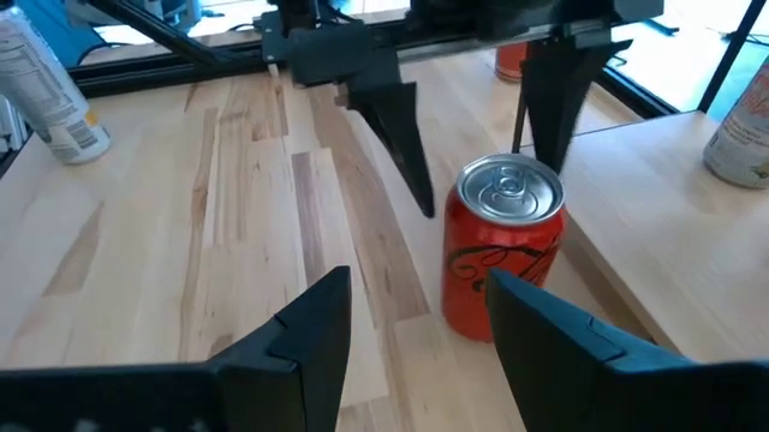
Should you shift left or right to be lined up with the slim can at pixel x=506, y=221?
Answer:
Right.
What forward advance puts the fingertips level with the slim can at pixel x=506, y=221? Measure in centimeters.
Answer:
8.5 cm.
